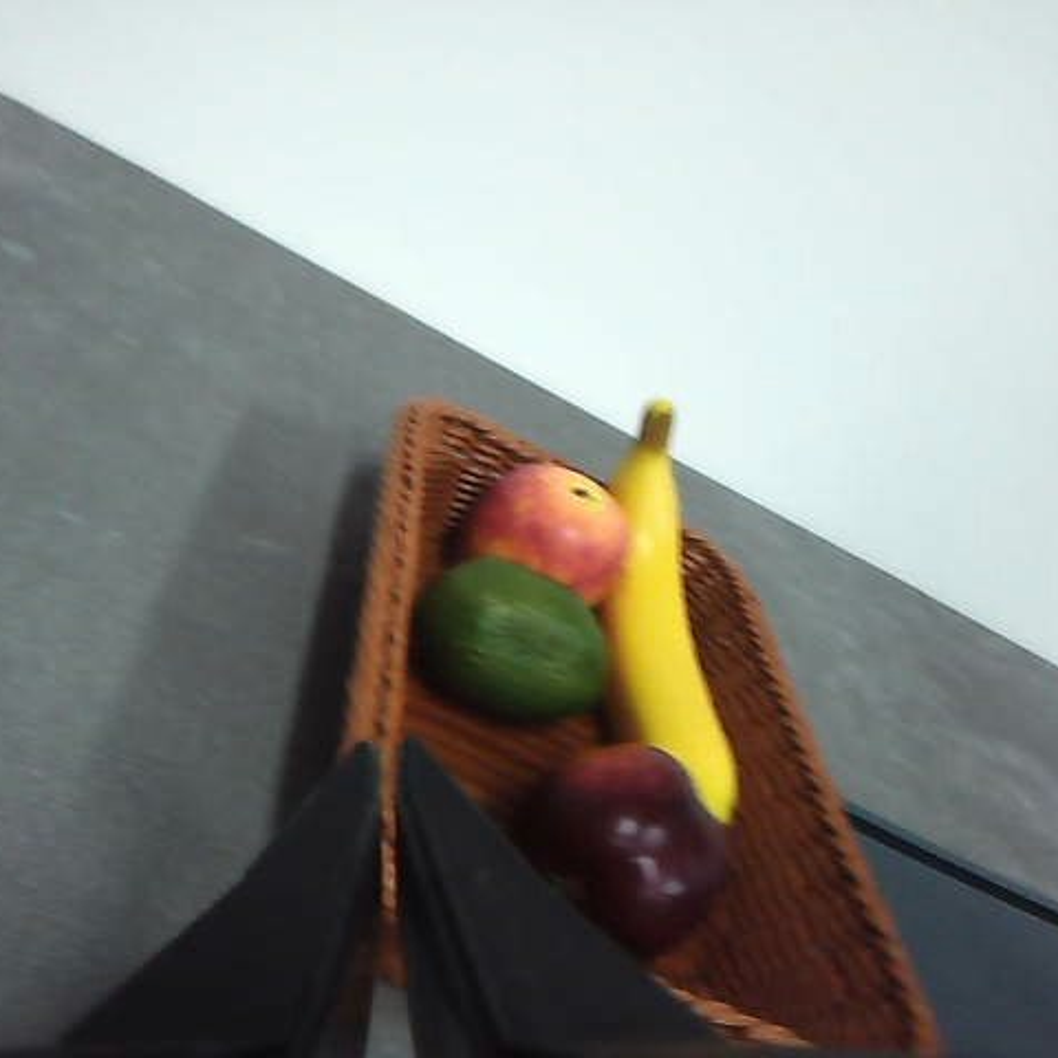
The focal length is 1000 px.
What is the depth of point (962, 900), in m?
0.49
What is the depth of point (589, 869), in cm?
29.4
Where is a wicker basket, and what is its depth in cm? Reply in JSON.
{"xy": [781, 926], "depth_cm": 34.0}
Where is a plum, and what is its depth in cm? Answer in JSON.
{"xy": [629, 840], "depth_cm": 29.3}
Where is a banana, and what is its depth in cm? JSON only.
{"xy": [660, 618], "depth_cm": 43.1}
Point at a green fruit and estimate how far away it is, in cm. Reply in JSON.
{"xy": [508, 635], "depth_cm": 36.1}
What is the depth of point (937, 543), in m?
0.84
